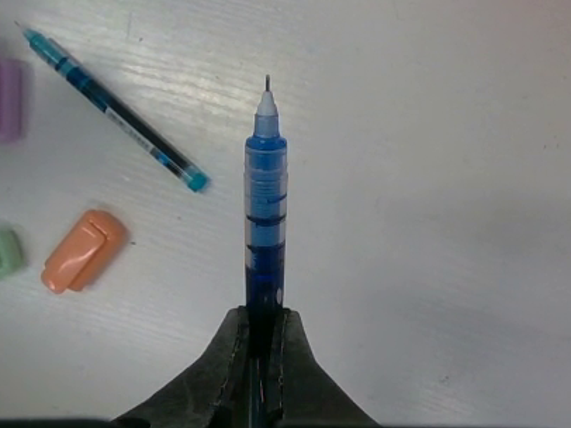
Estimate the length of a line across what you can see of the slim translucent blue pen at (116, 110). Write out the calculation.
Actual size: about 12.3 cm
Opposite edges: (20, 26), (205, 188)
Apparent size = sqrt((205 - 20)^2 + (188 - 26)^2) = 246 px
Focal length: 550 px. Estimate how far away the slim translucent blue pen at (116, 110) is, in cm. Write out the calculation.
Distance from the camera = focal length * actual size / apparent size = 550 * 12.3 / 246 = 27.5 cm
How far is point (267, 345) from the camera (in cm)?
12.2
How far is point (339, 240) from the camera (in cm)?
27.7
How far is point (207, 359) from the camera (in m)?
0.10
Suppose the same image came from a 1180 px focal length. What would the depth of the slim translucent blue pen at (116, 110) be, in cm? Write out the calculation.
Distance from the camera = focal length * actual size / apparent size = 1180 * 12.3 / 246 = 59.0 cm
